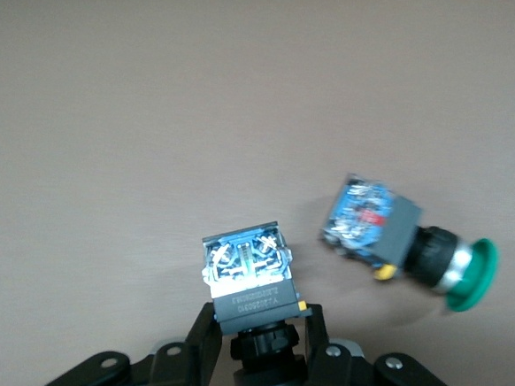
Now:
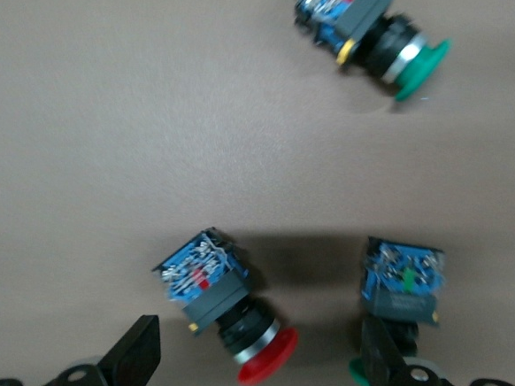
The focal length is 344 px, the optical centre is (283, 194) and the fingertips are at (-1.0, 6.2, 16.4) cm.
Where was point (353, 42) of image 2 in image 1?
[395, 266]
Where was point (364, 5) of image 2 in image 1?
[396, 227]
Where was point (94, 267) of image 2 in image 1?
out of view
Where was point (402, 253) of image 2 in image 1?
out of view
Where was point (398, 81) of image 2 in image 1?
[457, 290]
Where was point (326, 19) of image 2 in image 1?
[359, 245]
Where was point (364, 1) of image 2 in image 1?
[395, 222]
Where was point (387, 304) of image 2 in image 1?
out of view
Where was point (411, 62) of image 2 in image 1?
[467, 268]
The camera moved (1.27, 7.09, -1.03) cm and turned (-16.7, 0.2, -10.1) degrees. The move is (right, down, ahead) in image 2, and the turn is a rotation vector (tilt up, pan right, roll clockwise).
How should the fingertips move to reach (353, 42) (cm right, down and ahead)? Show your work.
Same point in image 1: (395, 266)
Lens distortion: small
Corrected for the turn = (395, 266) rotated by (16.7, -0.2, 10.1) degrees = (386, 183)
Parallax in y = 183 - 42 = 141 px
Pixels from centre = 183 - 194 = -11 px
Depth = (focal length * move down - pixels from centre * move ahead) / parallax = (344 * 7.09 - (-11) * (-1.03)) / 141 = (2438.96 - 11.33) / 141 = 2427.63 / 141 = 17.2 cm
Right of the camera = (x - centre x) * depth / focal length = (353 - 283) * 17.2 / 344 = 3.5 cm
Down from the camera = (y - centre y) * depth / focal length = (42 - 194) * 17.2 / 344 = -7.6 cm
Offset = (right, down, depth) - fingertips = (3.5, -7.6, 17.2) - (-1.0, 6.2, 16.4) = (4.5, -13.8, 0.8) cm
Between the fingers? no
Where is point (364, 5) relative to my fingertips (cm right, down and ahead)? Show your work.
Same point in image 1: (396, 227)
Lens distortion: small
Corrected for the turn = (396, 227) rotated by (16.7, -0.2, 10.1) degrees = (397, 146)
Parallax in y = 146 - 5 = 141 px
Pixels from centre = 146 - 194 = -48 px
Depth = (focal length * move down - pixels from centre * move ahead) / parallax = (344 * 7.09 - (-48) * (-1.03)) / 141 = (2438.96 - 49.44) / 141 = 2389.52 / 141 = 16.9 cm
Right of the camera = (x - centre x) * depth / focal length = (364 - 283) * 16.9 / 344 = 4.0 cm
Down from the camera = (y - centre y) * depth / focal length = (5 - 194) * 16.9 / 344 = -9.3 cm
Offset = (right, down, depth) - fingertips = (4.0, -9.3, 16.9) - (-1.0, 6.2, 16.4) = (5.0, -15.5, 0.5) cm
Between the fingers? no
